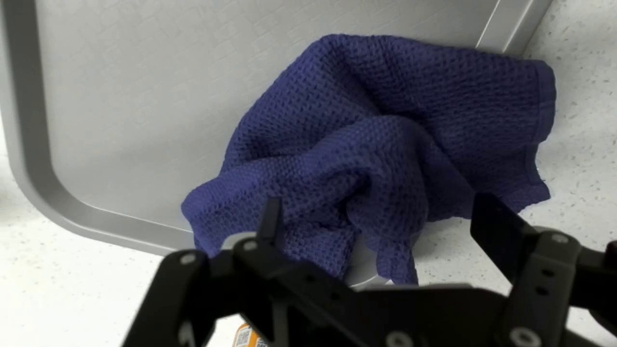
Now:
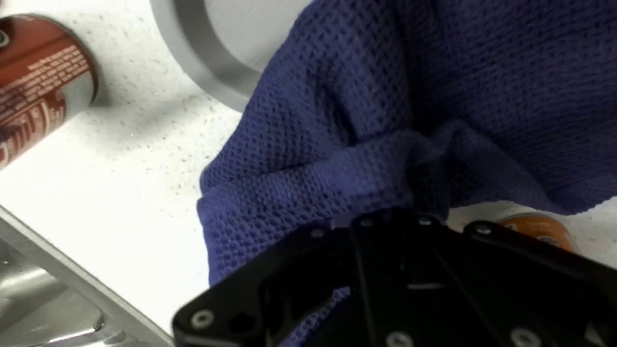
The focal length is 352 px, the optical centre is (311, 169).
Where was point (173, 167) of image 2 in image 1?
[13, 245]
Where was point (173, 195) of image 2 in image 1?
[10, 264]
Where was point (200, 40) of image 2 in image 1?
[42, 181]
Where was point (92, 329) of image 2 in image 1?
out of view
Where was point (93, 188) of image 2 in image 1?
out of view
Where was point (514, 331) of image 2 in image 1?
on the gripper
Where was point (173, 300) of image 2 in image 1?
out of view
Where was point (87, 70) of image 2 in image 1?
out of view
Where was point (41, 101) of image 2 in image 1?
out of view
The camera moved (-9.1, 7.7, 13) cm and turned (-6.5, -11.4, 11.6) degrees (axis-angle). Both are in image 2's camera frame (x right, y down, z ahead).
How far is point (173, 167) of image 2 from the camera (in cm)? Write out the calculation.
Same point in image 1: (13, 245)
Lens distortion: small
Corrected for the turn = (13, 245) rotated by (6.5, 11.4, -11.6) degrees = (136, 241)
Parallax in y = 241 - 167 = 74 px
Pixels from centre = 241 - 169 = 72 px
Depth = (focal length × move down - pixels from centre × move ahead) / parallax = (352 × 7.7 - 72 × 13) / 74 = (2710.4 - 936) / 74 = 1774.4 / 74 = 24.0 cm
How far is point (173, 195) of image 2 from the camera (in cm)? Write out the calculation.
Same point in image 1: (10, 264)
Lens distortion: small
Corrected for the turn = (10, 264) rotated by (6.5, 11.4, -11.6) degrees = (138, 256)
Parallax in y = 256 - 195 = 61 px
Pixels from centre = 256 - 169 = 87 px
Depth = (focal length × move down - pixels from centre × move ahead) / parallax = (352 × 7.7 - 87 × 13) / 61 = (2710.4 - 1131) / 61 = 1579.4 / 61 = 25.9 cm
